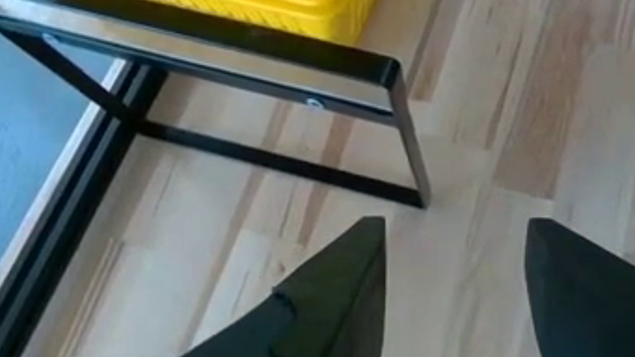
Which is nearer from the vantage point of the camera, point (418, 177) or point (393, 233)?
point (418, 177)

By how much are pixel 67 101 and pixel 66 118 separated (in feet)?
0.154

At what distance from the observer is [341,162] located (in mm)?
389

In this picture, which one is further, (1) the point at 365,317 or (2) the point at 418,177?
(2) the point at 418,177

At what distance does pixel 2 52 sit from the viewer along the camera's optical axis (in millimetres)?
1655

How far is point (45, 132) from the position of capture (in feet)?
5.027

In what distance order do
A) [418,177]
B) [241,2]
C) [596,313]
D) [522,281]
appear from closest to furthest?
[596,313], [241,2], [418,177], [522,281]

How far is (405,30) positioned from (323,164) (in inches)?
6.41

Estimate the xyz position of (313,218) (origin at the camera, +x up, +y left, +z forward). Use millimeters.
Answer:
(-24, 1, 380)

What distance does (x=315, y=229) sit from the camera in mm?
377

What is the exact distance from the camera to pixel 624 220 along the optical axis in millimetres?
335

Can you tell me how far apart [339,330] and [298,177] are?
0.326 metres

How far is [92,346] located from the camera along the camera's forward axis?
1.255ft

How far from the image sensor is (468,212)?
35.8 centimetres

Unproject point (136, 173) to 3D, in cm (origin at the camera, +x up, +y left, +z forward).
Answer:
(0.4, 11.6, 42.0)

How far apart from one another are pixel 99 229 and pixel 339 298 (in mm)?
363

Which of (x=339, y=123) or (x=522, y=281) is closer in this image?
(x=522, y=281)

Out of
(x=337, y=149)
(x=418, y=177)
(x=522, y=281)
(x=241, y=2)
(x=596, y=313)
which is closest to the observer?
(x=596, y=313)

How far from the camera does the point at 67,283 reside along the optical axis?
0.401 metres

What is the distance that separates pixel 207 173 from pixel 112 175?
6.4cm

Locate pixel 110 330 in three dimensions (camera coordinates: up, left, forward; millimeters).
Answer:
(-89, 120, 384)

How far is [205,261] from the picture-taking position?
0.386 metres

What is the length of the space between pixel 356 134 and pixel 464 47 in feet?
0.317
